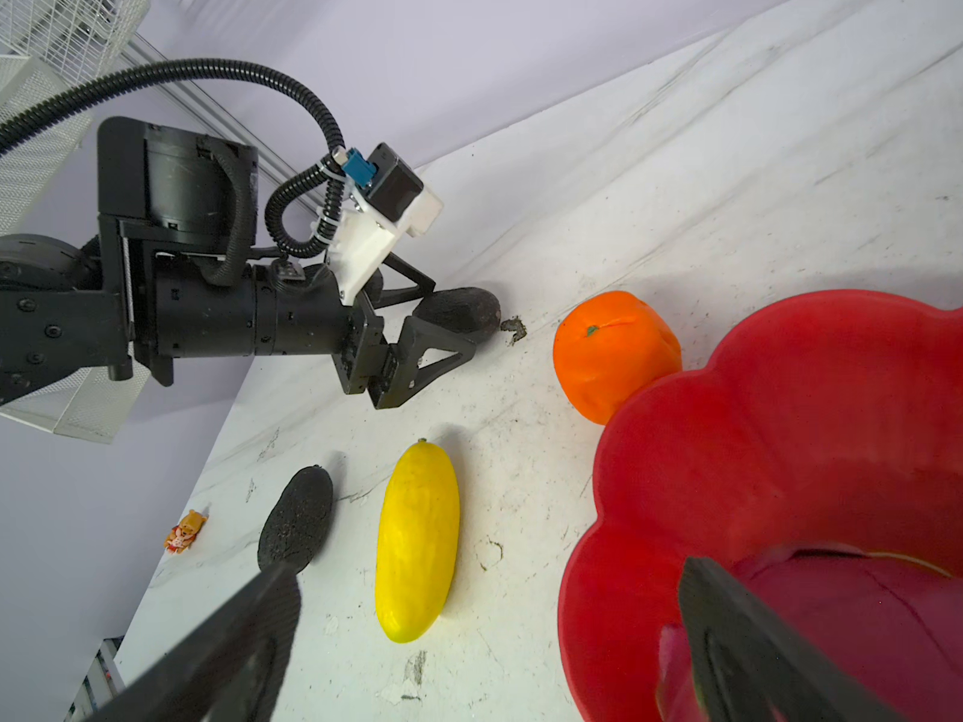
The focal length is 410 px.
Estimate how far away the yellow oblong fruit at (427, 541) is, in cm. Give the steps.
Real size ≈ 5.4 cm
Opposite edges: (378, 538), (457, 544)
Size in the image = √((457 - 378)² + (544 - 538)²) = 79 px
Distance from the camera = focal length · real size / size in the image = 410 · 5.4 / 79 = 28.0 cm
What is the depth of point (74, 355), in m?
0.199
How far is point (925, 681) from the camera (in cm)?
11.2
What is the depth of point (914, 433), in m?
0.178
